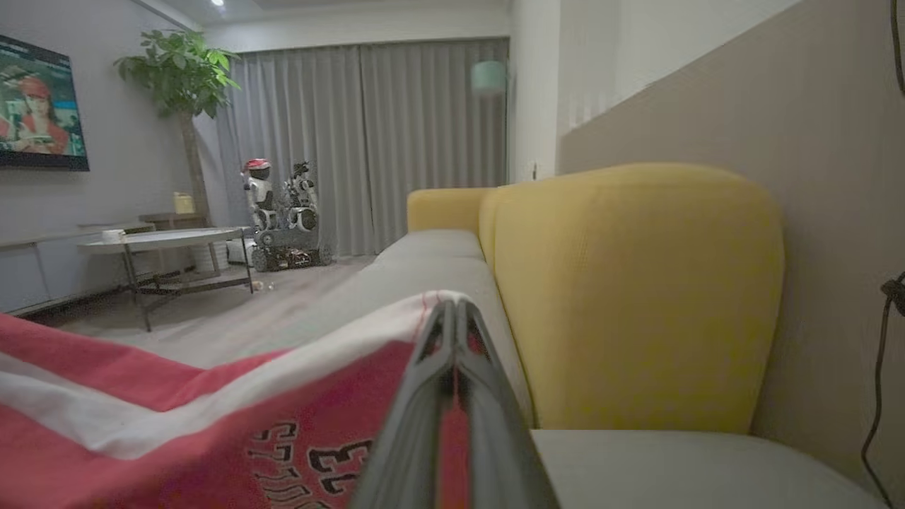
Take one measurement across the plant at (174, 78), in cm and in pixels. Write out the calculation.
Real span ~ 62.9 cm
Endpoints: (153, 101), (207, 45)
Apparent span = sqrt((207 - 153)**2 + (101 - 45)**2) = 78 px
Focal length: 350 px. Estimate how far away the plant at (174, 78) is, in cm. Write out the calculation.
Depth = focal length * real span / apparent span = 350 * 62.9 / 78 = 282.2 cm
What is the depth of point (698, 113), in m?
0.654
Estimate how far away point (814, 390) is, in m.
0.412
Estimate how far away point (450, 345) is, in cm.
8.4
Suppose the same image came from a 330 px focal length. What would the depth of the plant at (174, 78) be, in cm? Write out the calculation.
Depth = focal length * real span / apparent span = 330 * 62.9 / 78 = 266.1 cm
